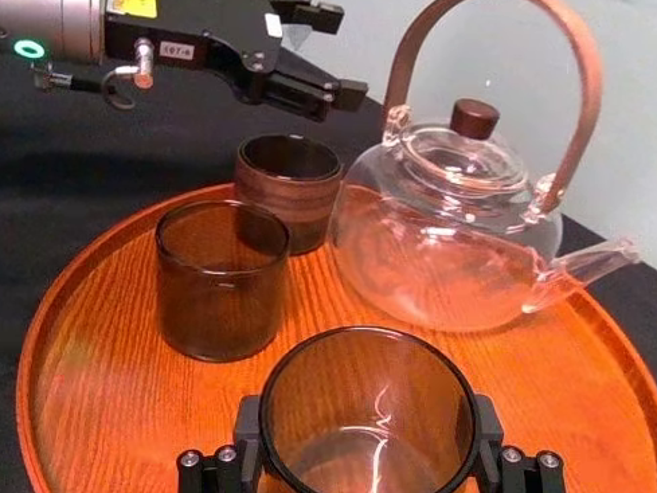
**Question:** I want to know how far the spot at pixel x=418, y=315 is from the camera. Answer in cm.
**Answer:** 31.2

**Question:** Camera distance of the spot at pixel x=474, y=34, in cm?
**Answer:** 54.5

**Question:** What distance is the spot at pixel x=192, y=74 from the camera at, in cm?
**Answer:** 65.0

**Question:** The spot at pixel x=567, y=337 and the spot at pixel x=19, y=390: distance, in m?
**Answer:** 0.307

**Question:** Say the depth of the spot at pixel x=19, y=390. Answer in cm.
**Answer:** 23.1

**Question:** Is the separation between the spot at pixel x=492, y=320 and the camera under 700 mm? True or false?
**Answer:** true

